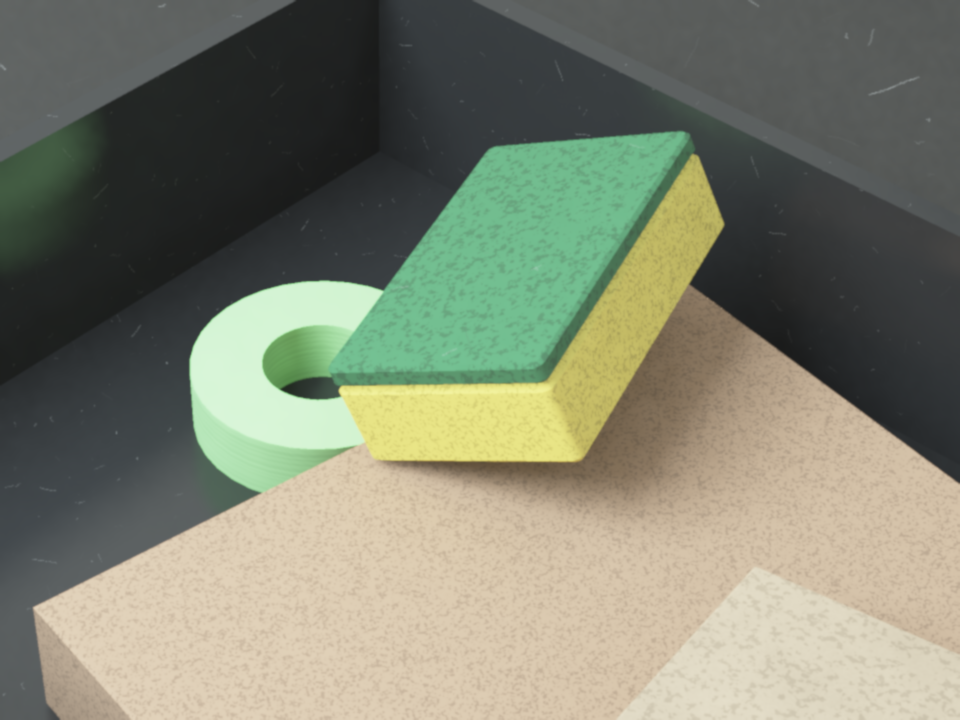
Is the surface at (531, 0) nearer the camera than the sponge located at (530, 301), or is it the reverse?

That would be the sponge located at (530, 301).

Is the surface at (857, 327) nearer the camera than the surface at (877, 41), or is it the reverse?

That would be the surface at (857, 327).

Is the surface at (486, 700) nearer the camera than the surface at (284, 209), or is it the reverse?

That would be the surface at (486, 700).

